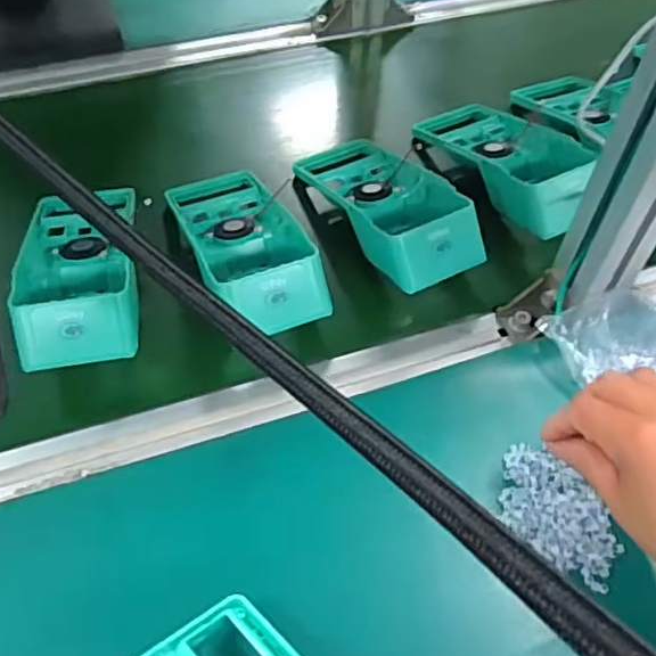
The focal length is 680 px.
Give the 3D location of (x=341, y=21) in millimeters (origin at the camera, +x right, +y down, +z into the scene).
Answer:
(15, -343, 753)

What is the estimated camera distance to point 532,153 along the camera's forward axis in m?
0.610

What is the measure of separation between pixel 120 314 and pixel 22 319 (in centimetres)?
6.4

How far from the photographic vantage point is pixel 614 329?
0.485 m

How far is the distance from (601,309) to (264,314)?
0.237 meters

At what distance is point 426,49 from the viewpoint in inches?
29.93

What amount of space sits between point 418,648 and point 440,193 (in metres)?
0.349

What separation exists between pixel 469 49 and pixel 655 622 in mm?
597

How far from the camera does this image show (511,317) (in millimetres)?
515

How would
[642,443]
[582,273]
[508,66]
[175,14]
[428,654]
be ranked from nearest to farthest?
[642,443], [428,654], [582,273], [508,66], [175,14]

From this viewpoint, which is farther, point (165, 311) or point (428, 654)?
point (165, 311)

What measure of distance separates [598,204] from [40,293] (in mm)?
398

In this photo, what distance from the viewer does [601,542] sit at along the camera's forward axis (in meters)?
0.415

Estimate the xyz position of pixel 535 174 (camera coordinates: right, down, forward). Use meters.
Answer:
(0.181, -0.134, 0.592)

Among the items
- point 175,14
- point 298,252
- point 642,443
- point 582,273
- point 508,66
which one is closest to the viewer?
point 642,443

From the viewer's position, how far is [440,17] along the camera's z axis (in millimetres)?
788

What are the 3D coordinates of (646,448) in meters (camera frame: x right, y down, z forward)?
(0.161, 0.061, 0.345)

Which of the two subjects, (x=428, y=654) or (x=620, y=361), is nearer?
(x=428, y=654)

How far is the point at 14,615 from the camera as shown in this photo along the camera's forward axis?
38.7 cm

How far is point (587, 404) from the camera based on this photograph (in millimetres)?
383

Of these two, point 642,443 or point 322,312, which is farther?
point 322,312

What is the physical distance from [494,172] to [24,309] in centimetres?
38.0

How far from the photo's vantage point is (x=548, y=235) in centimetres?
54.3
